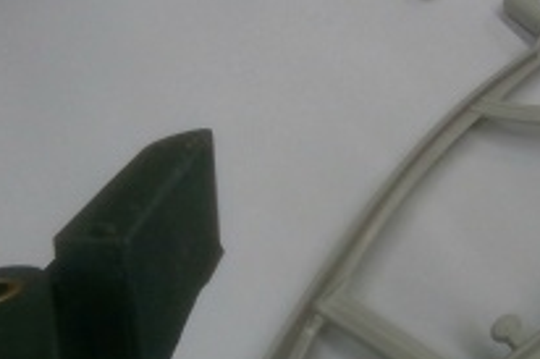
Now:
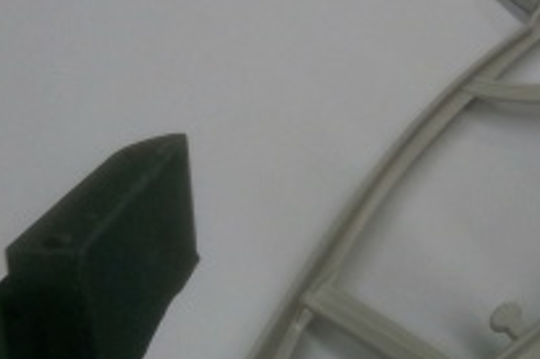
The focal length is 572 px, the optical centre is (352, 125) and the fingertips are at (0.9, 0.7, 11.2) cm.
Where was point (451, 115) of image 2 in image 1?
[458, 133]
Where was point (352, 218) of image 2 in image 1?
[362, 230]
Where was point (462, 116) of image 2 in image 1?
[469, 135]
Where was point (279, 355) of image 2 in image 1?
[292, 358]
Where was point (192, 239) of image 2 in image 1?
[217, 234]
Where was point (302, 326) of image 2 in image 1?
[314, 331]
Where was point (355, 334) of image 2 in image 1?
[363, 339]
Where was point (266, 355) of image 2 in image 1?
[280, 357]
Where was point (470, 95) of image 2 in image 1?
[477, 114]
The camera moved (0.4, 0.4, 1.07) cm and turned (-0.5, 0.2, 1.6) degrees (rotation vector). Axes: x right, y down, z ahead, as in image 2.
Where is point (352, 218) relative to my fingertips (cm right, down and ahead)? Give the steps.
Same point in image 1: (362, 230)
Lens distortion: small
Corrected for the turn = (362, 230) rotated by (0.5, -0.2, -1.6) degrees = (363, 225)
Shift in x = 363 - 352 = 11 px
Pixels from centre = 363 - 352 = 11 px
Depth = (focal length * move right - pixels from centre * move ahead) / shift = (572 * 0.4 - 11 * 1.07) / 11 = (228.8 - 11.77) / 11 = 217.03 / 11 = 19.7 cm
Right of the camera = (x - centre x) * depth / focal length = (352 - 352) * 19.7 / 572 = 0.0 cm
Down from the camera = (y - centre y) * depth / focal length = (218 - 125) * 19.7 / 572 = 3.2 cm
Offset = (right, down, depth) - fingertips = (0.0, 3.2, 19.7) - (0.9, 0.7, 11.2) = (-0.9, 2.5, 8.5) cm
Between the fingers? no
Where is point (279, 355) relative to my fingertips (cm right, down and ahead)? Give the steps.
Same point in image 1: (292, 358)
Lens distortion: small
Corrected for the turn = (292, 358) rotated by (0.5, -0.2, -1.6) degrees = (297, 354)
Shift in x = 297 - 279 = 18 px
Pixels from centre = 297 - 352 = -55 px
Depth = (focal length * move right - pixels from centre * move ahead) / shift = (572 * 0.4 - (-55) * 1.07) / 18 = (228.8 - (-58.85)) / 18 = 287.65 / 18 = 16.0 cm
Right of the camera = (x - centre x) * depth / focal length = (279 - 352) * 16.0 / 572 = -2.0 cm
Down from the camera = (y - centre y) * depth / focal length = (355 - 125) * 16.0 / 572 = 6.4 cm
Offset = (right, down, depth) - fingertips = (-2.0, 6.4, 16.0) - (0.9, 0.7, 11.2) = (-2.9, 5.7, 4.8) cm
Between the fingers? no
